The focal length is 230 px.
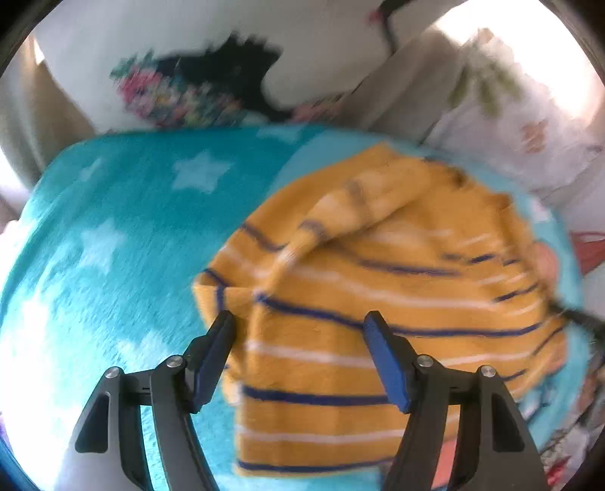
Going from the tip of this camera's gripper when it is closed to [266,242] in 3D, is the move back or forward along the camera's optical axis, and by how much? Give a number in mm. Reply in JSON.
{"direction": "forward", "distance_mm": 21}

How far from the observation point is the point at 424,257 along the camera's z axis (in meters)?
0.161

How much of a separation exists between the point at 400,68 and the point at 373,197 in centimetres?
21.7

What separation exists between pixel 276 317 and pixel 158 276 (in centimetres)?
10.2

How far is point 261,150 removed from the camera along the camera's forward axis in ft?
0.719

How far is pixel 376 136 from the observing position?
271mm

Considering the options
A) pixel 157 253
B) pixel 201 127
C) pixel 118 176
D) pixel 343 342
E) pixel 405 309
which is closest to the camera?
pixel 343 342

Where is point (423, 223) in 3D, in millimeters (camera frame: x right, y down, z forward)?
(105, -24, 177)

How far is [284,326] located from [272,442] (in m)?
0.063

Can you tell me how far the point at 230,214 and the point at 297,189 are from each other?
2.30 inches

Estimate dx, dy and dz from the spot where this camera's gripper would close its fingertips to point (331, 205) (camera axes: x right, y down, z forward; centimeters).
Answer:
(2.0, -6.4, 0.9)

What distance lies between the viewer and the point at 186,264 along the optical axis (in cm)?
15.9

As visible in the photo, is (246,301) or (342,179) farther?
(342,179)

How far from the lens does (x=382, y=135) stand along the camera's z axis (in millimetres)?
313

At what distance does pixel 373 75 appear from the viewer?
8.81 inches

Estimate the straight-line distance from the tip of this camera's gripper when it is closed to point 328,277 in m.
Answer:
0.027

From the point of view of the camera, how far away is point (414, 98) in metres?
0.245

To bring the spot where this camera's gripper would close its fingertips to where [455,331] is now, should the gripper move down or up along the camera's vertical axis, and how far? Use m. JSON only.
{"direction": "down", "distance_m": 0.021}

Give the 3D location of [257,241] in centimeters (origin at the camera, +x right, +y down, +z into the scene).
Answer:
(-2.7, -0.7, 15.0)

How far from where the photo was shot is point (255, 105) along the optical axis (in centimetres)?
18.2

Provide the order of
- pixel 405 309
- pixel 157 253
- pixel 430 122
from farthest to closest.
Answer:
pixel 430 122 > pixel 157 253 > pixel 405 309

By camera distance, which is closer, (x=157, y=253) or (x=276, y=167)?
(x=157, y=253)

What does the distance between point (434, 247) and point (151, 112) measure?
0.951ft

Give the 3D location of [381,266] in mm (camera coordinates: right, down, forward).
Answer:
(55, 10, 150)

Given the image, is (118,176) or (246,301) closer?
(246,301)

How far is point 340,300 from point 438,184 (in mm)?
187

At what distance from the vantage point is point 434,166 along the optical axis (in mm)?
243
